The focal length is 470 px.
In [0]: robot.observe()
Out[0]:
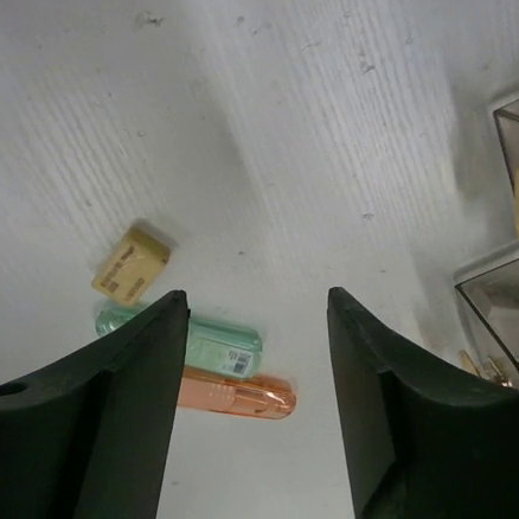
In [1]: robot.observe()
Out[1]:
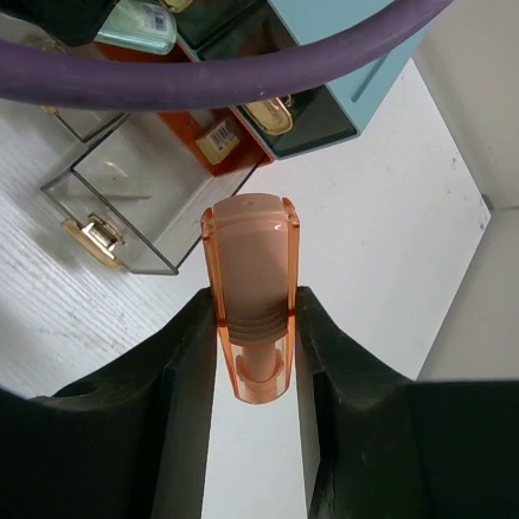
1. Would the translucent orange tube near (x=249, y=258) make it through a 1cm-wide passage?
no
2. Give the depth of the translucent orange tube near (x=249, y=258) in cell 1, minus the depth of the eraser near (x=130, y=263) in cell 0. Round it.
-9cm
